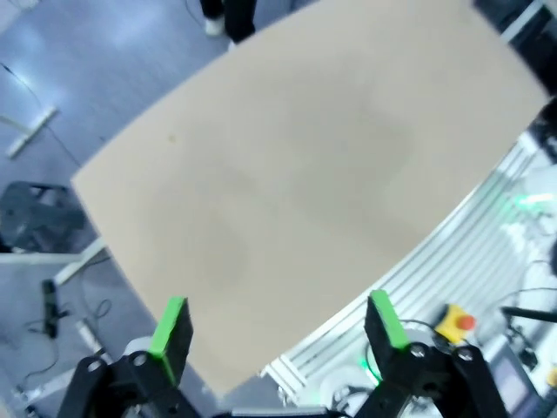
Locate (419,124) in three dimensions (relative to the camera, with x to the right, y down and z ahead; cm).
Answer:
(31.4, -20.0, 63.7)

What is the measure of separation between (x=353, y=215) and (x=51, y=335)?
5.989 feet

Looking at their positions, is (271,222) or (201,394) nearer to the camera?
(271,222)

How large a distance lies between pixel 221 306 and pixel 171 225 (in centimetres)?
19.1

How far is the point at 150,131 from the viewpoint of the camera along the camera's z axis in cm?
65.0

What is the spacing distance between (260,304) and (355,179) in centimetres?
31.2

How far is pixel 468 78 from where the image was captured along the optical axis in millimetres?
652

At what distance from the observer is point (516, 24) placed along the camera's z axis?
1.147 metres

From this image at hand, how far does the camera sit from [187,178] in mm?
634

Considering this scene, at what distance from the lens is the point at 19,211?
113.1 cm

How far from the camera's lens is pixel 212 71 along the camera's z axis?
664 mm

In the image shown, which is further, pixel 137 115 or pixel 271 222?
pixel 137 115

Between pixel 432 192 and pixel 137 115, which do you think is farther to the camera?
pixel 137 115

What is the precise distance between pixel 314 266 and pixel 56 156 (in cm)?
180.1

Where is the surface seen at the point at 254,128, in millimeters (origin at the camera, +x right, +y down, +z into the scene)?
(-49, -180, 643)

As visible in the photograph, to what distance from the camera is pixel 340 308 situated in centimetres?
59.4

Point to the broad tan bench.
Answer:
(296, 174)

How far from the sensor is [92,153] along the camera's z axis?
1.581 m
